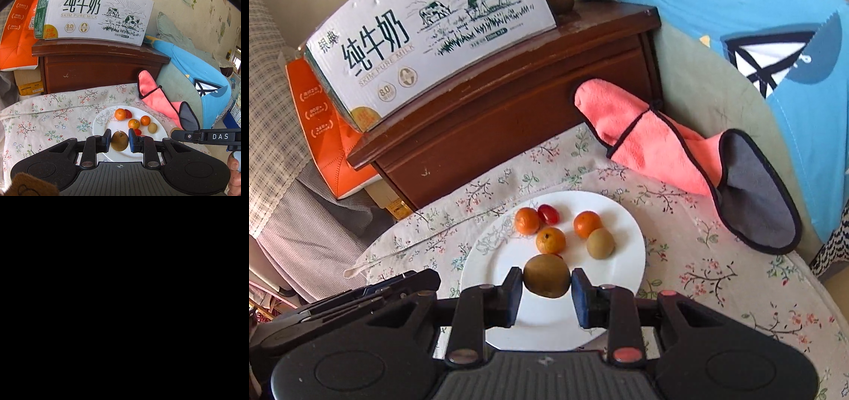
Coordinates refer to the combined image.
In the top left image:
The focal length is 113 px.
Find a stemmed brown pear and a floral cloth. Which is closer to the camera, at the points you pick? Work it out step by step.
Stemmed brown pear: pixel (119, 141), depth ≈ 13.0 cm
Floral cloth: pixel (45, 114), depth ≈ 25.7 cm
Depths: 13.0 < 25.7
Closer to the camera: stemmed brown pear
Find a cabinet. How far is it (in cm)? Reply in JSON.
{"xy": [99, 66], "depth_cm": 31.8}
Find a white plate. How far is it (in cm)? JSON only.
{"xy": [97, 128], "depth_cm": 25.8}
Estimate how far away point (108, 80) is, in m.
0.368
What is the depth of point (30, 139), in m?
0.187
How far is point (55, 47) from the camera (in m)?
0.209
